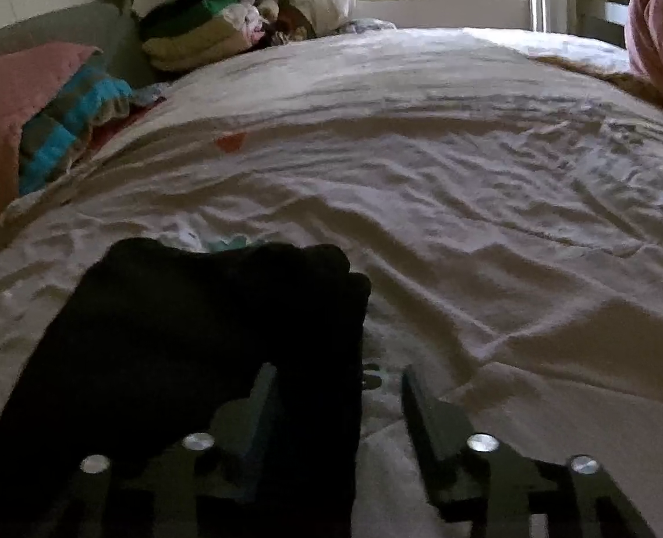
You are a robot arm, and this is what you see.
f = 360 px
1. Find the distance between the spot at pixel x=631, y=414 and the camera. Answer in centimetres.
About 11.6 cm from the camera.
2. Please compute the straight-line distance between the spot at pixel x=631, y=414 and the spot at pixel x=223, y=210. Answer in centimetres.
Around 34.7 cm.
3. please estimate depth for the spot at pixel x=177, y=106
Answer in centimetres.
Maybe 80.0 cm.
